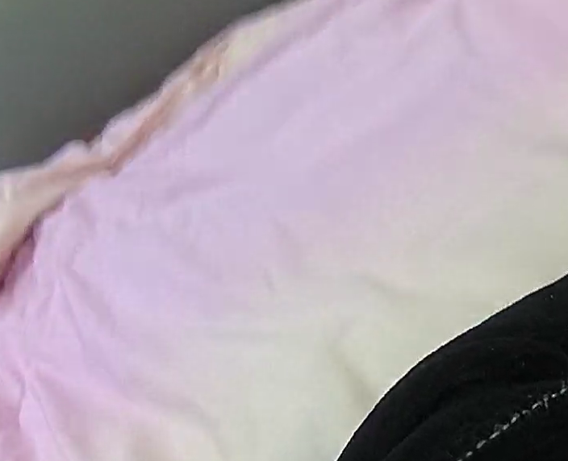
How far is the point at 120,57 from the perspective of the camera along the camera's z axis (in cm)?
81.9

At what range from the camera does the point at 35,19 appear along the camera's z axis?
0.801m

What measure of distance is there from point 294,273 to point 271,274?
0.017 meters

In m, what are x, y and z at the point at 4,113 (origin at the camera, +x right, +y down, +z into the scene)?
(-0.421, -0.192, 0.836)

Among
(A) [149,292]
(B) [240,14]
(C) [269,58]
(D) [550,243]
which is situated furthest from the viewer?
(B) [240,14]

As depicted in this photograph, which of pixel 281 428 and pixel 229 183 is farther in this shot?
pixel 229 183

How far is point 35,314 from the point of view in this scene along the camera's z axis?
516 mm

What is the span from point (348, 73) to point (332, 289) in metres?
0.215

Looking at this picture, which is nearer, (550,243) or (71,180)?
(550,243)

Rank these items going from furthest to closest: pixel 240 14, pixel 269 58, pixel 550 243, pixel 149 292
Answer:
pixel 240 14 > pixel 269 58 > pixel 149 292 > pixel 550 243

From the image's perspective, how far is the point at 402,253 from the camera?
1.136 feet

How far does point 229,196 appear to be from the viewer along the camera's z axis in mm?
465

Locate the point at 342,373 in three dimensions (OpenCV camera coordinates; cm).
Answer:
(3.1, 7.6, 31.5)

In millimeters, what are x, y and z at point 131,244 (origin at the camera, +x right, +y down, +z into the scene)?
(-125, 9, 490)

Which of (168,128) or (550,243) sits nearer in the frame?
(550,243)

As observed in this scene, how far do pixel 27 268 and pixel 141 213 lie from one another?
15.0 cm

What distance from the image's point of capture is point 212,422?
1.106 ft

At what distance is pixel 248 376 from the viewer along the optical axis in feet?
1.129

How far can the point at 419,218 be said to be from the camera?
35.7 centimetres

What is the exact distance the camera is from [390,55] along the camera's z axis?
480 millimetres

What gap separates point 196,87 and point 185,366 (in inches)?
13.34

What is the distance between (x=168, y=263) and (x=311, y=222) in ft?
0.393

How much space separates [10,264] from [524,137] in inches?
19.83
